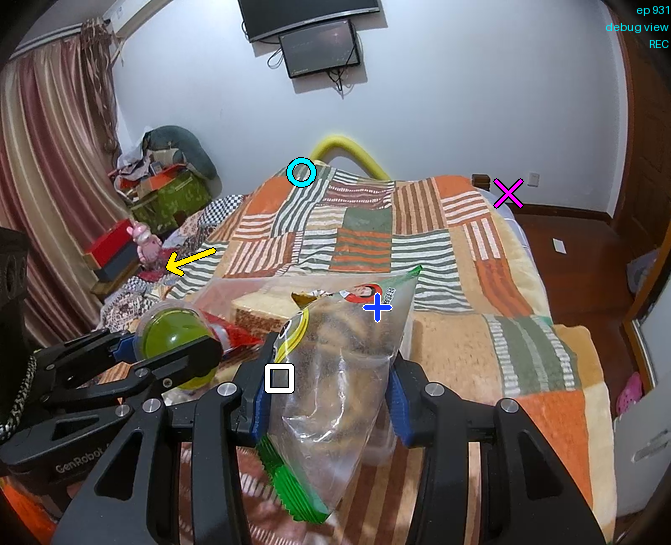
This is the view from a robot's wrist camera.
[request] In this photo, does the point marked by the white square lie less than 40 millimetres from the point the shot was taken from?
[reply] No
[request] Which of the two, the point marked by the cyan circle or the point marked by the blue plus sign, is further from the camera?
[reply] The point marked by the cyan circle
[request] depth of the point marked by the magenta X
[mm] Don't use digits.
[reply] One thousand three hundred one millimetres
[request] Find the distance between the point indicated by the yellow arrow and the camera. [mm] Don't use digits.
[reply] Eight hundred seventy-one millimetres
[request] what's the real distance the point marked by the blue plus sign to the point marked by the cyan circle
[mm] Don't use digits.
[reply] Seven hundred seventy-five millimetres
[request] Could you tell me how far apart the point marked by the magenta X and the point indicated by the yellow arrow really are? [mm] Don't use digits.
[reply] One thousand eight hundred eighty-eight millimetres
